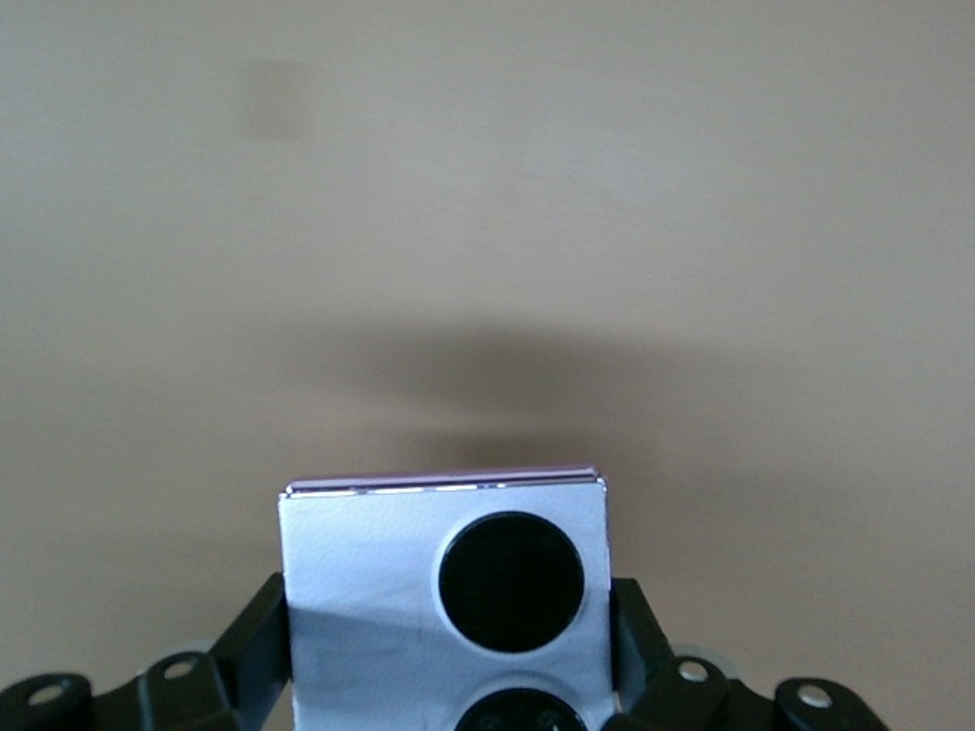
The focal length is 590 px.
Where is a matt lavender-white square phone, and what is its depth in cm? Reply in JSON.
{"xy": [444, 585], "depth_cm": 12.7}
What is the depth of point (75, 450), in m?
0.27
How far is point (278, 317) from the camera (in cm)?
25.6
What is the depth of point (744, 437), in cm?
25.2
